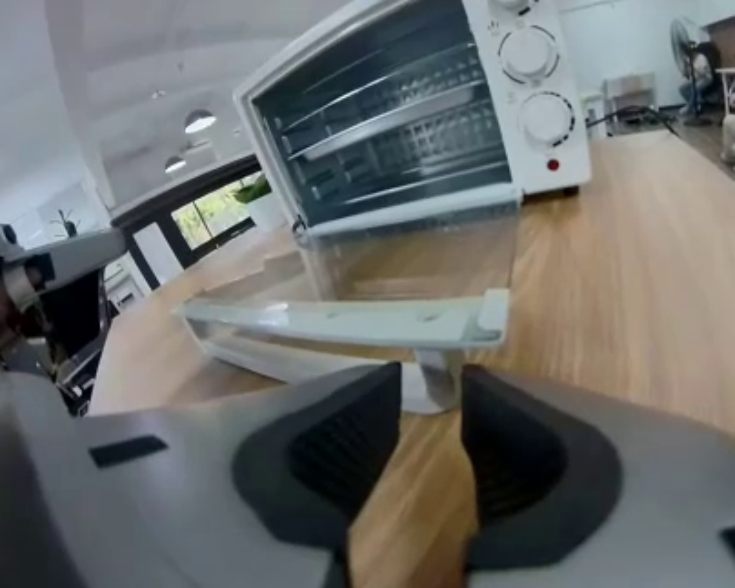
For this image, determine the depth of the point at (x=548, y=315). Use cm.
14.4 centimeters, roughly.
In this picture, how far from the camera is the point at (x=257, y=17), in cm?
About 319.5 centimeters.
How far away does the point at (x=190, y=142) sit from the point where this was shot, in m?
Close to 5.599 meters.
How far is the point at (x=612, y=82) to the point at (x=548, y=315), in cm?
~549.7 centimeters
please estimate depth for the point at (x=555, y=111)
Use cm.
Close to 15.7 centimeters.
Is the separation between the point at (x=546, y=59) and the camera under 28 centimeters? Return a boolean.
true
